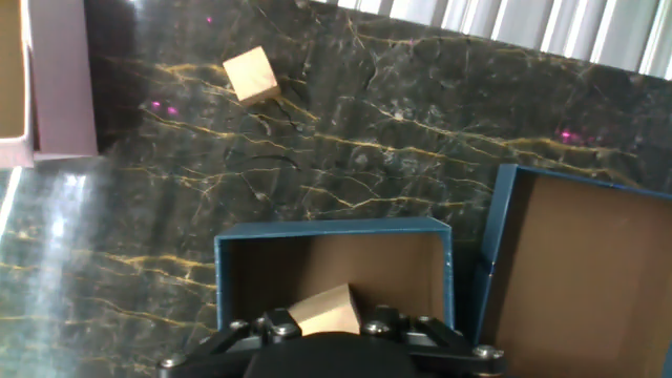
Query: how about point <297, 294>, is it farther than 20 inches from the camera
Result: No
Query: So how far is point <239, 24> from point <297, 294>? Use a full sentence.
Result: Point <239, 24> and point <297, 294> sit about 206 millimetres from each other.
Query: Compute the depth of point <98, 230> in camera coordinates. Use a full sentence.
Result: The camera is separated from point <98, 230> by 356 millimetres.
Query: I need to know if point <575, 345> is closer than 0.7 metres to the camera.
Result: Yes
